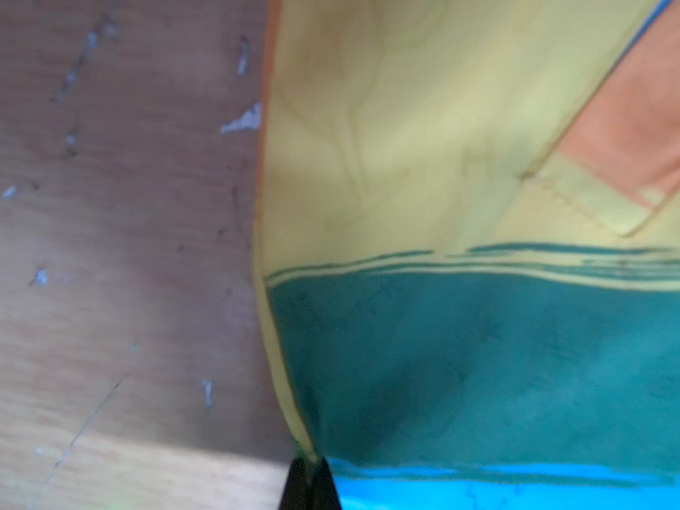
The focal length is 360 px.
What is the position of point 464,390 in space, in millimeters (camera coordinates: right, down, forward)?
(27, 28, 83)

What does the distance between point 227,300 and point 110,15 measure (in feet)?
0.19

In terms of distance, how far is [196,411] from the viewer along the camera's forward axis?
0.315ft

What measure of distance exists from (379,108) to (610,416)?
3.05 inches

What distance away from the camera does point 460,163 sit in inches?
2.51

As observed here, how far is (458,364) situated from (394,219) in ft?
0.11

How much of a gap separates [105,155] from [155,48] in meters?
0.02

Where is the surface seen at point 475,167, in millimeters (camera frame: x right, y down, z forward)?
(22, -14, 64)

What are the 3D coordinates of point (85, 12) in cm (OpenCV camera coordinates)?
(-4.8, -4.3, 6.3)

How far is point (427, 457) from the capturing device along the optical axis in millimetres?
92

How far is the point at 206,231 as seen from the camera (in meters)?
0.08

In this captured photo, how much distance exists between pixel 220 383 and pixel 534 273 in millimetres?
77

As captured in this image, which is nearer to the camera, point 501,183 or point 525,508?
point 501,183

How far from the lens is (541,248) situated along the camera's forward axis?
0.229 ft

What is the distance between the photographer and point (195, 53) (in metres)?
0.07

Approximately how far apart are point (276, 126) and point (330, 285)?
0.03 m

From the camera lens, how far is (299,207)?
0.229 ft

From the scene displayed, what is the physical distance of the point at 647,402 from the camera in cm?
8.2

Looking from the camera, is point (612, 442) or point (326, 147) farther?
point (612, 442)

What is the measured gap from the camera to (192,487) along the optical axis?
106 millimetres
